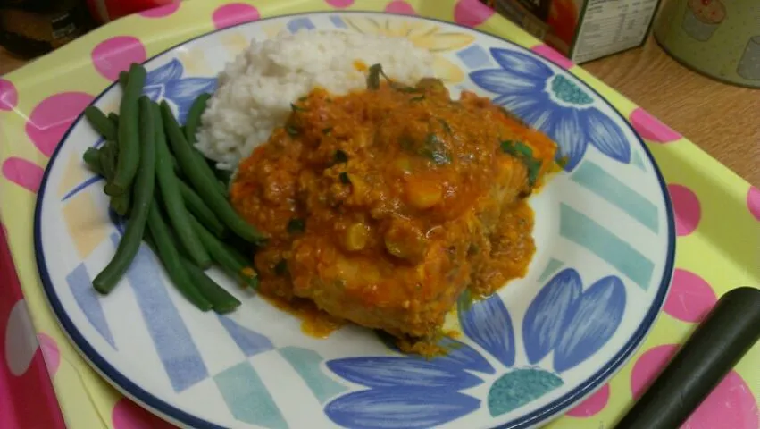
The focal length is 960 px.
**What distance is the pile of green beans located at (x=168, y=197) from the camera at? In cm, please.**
The depth is 41.2 cm.

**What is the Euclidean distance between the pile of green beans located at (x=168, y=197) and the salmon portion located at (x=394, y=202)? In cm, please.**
Best guess: 10.0 cm.

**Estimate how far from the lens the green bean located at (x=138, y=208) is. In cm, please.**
About 40.2 cm.

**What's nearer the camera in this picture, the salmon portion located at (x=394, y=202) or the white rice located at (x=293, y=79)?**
Going with the salmon portion.

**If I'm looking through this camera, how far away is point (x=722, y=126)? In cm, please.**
Close to 52.4 cm.

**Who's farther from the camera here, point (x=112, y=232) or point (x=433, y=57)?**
Point (x=433, y=57), I'd say.

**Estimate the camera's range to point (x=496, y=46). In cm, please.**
Looks like 50.6 cm.

